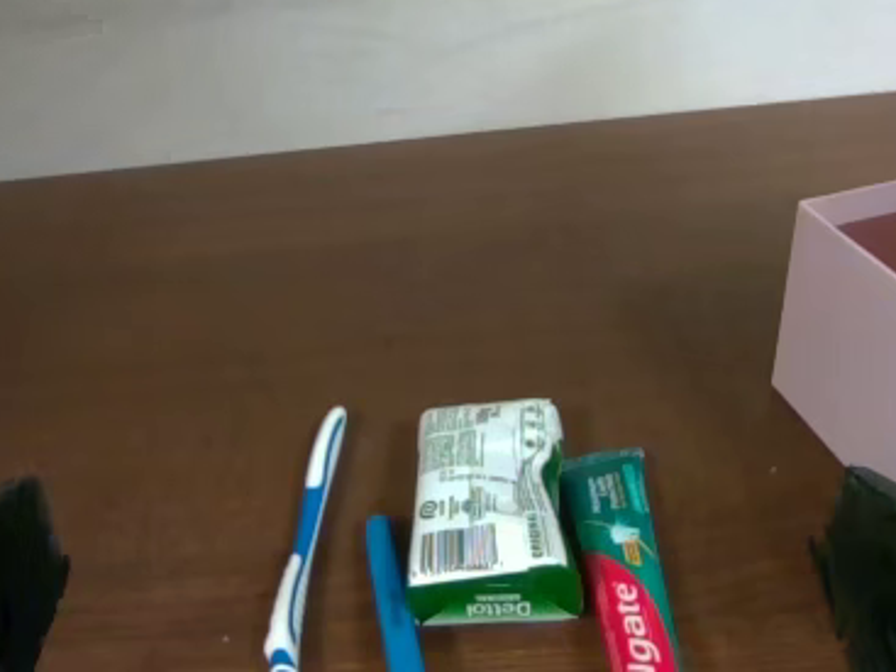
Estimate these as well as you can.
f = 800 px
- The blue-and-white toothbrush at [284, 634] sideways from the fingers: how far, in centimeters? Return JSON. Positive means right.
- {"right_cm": -5.2}
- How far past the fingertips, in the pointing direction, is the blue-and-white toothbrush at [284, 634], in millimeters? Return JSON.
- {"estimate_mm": 102}
